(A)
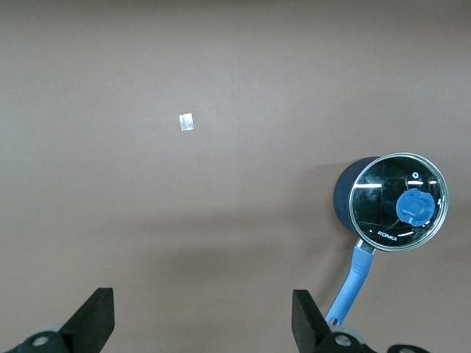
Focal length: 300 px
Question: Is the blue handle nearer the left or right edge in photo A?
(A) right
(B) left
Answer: (A) right

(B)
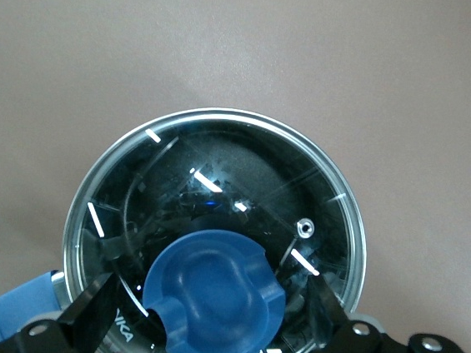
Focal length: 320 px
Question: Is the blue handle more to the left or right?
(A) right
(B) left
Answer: (B) left

